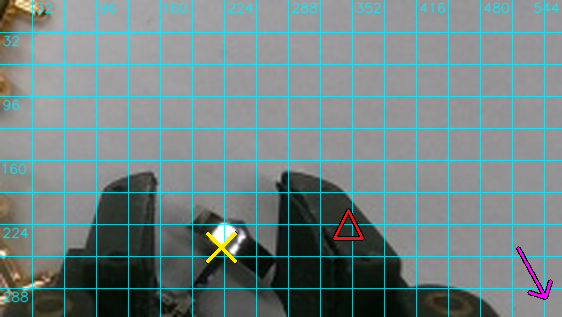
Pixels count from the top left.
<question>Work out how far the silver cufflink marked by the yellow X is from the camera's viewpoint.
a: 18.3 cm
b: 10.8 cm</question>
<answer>b: 10.8 cm</answer>
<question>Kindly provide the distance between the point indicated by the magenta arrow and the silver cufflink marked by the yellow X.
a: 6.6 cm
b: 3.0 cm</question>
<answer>a: 6.6 cm</answer>
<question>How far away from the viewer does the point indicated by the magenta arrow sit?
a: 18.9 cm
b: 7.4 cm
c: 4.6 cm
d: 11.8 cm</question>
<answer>d: 11.8 cm</answer>
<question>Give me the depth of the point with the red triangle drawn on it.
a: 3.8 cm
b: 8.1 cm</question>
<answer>b: 8.1 cm</answer>
